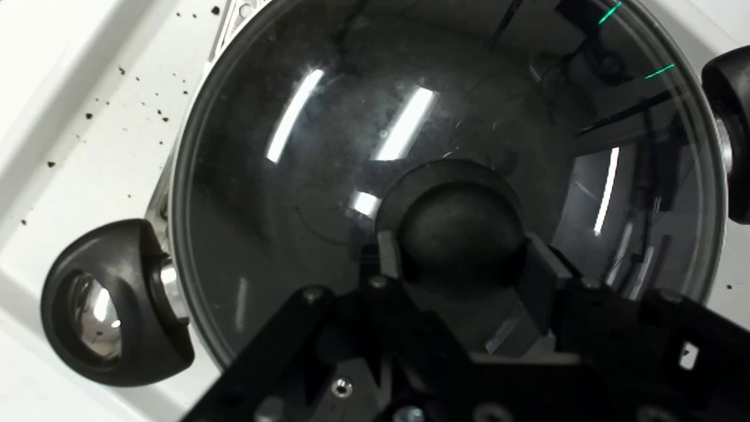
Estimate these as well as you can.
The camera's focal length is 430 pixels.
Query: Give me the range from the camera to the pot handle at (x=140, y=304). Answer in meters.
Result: Maybe 0.208 m.
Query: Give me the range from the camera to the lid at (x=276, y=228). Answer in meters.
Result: Maybe 0.215 m.
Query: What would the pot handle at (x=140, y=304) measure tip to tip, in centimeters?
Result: 7.8 cm.
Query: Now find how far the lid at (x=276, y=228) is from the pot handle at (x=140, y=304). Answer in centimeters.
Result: About 7.4 cm.
